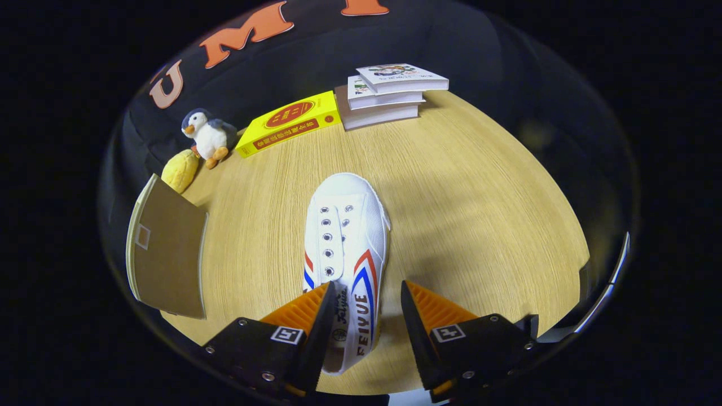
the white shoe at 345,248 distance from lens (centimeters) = 16
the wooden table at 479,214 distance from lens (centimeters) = 21
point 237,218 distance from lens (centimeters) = 27
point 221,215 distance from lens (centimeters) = 28
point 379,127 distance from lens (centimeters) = 33
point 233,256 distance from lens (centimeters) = 23
